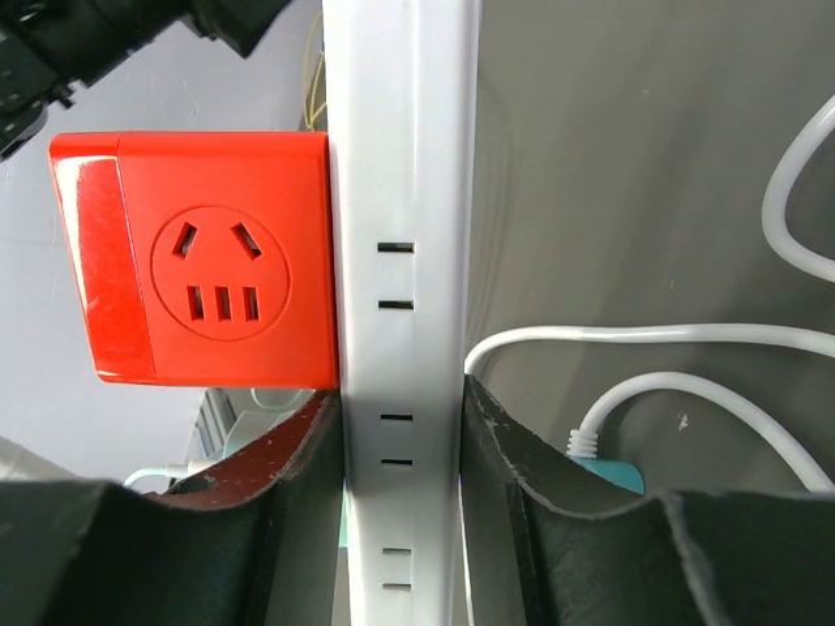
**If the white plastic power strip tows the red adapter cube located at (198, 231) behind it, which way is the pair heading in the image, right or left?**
Right.

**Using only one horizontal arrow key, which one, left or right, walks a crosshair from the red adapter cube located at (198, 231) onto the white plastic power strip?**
Right.

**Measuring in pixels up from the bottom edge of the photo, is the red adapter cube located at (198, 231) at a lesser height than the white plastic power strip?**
Yes.

